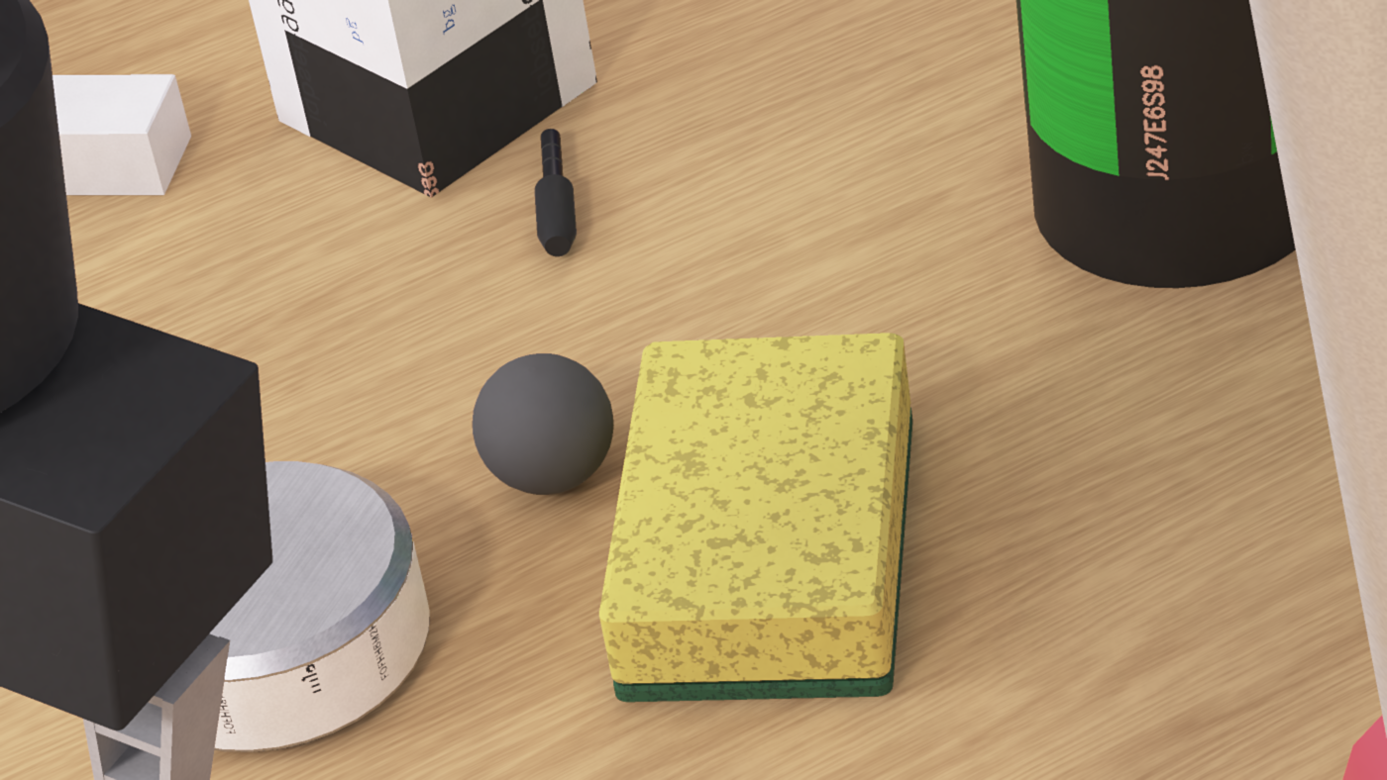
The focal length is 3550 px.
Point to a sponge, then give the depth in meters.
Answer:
(761, 521), 0.938 meters

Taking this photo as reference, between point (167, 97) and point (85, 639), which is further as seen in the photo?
point (167, 97)

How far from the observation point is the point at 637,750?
924mm

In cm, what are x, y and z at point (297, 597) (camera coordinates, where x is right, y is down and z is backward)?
(-10.4, 5.5, -93.4)

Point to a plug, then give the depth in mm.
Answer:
[554,199], 1094 mm

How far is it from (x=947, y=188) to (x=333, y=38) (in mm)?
197

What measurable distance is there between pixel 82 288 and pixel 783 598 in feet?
0.992

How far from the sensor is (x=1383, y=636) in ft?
2.033

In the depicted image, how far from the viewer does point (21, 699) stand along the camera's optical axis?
96.9 cm

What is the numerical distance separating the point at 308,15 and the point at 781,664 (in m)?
0.305

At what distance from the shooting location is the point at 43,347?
537 mm

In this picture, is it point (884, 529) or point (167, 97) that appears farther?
point (167, 97)

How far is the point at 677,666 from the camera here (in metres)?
0.927

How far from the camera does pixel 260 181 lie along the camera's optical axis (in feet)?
3.748

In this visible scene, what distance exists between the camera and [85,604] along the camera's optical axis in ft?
1.730

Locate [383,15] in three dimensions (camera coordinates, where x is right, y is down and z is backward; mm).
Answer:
(-94, -114, -1081)

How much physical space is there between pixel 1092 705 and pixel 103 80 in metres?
0.419

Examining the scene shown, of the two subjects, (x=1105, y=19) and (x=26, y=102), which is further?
(x=1105, y=19)

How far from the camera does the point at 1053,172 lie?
3.415ft
